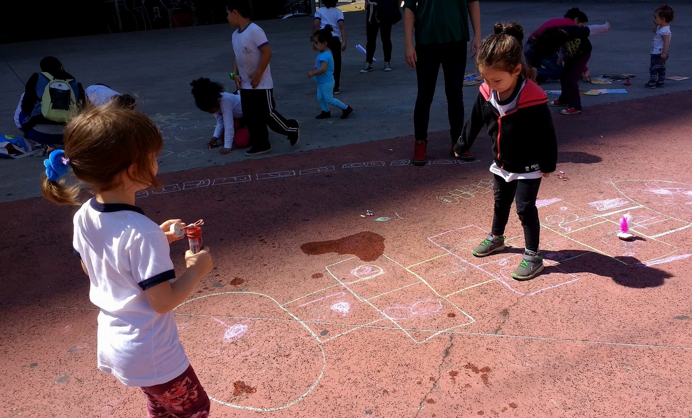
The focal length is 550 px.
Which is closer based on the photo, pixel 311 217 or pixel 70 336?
pixel 70 336

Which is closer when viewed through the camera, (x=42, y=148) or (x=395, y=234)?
(x=395, y=234)

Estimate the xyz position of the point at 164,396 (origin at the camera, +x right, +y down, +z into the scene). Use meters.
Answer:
(-0.58, 0.60, 1.77)

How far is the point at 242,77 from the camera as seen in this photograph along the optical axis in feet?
17.6

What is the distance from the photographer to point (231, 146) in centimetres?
582

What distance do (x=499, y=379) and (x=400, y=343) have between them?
0.49 m

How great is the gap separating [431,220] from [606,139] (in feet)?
8.85

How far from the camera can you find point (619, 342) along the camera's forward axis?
103 inches

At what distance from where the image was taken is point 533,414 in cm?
224

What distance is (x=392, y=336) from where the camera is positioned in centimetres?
275

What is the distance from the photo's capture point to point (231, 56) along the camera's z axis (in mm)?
11648

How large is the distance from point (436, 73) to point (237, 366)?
337 cm

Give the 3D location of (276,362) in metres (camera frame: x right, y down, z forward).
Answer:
(-0.33, 0.73, 2.63)

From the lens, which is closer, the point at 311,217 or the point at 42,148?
the point at 311,217

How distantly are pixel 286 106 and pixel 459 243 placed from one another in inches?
181

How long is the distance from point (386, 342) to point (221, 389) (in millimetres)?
806

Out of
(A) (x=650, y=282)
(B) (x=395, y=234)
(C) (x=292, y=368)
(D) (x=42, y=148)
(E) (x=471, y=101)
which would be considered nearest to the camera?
(C) (x=292, y=368)

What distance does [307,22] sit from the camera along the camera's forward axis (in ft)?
54.3

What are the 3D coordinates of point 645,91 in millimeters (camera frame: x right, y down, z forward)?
(3962, -1549, 7336)

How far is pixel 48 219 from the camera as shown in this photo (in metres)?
4.45

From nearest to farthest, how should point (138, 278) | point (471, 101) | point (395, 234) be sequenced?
1. point (138, 278)
2. point (395, 234)
3. point (471, 101)

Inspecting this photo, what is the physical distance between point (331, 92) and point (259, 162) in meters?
1.77

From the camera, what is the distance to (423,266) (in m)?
3.38
